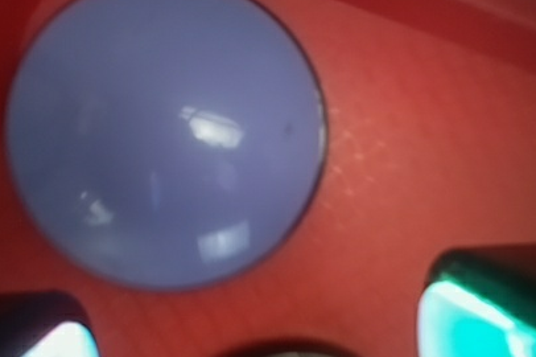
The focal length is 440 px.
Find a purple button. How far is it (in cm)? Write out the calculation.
Position in the image: (165, 130)
Opposite edges: (74, 259), (255, 4)
Apparent size = sqrt((255 - 74)^2 + (259 - 4)^2) = 313 px
True size ≈ 7.3 cm
Distance from the camera = focal length * true size / apparent size = 440 * 7.3 / 313 = 10.3 cm
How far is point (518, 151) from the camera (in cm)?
15.1
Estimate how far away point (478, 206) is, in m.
0.15
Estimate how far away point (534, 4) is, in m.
0.13
